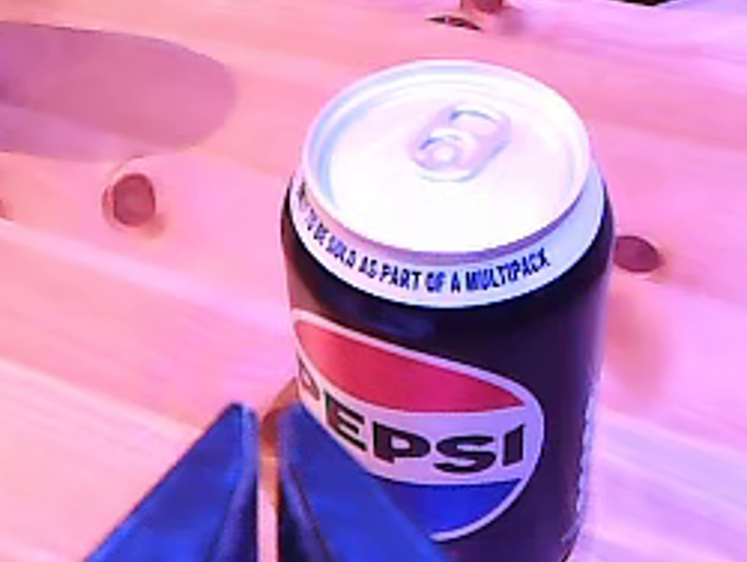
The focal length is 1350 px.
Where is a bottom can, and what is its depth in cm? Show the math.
Pixel: (446, 213)
Edge pixels: (294, 309), (600, 341)
Apparent size = √((600 − 294)² + (341 − 309)²) = 308 px
True size ≈ 5.9 cm
Depth = focal length × true size / apparent size = 1350 × 5.9 / 308 = 25.9 cm
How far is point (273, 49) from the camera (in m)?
0.472
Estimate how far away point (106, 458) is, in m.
0.351
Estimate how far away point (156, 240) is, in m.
0.409
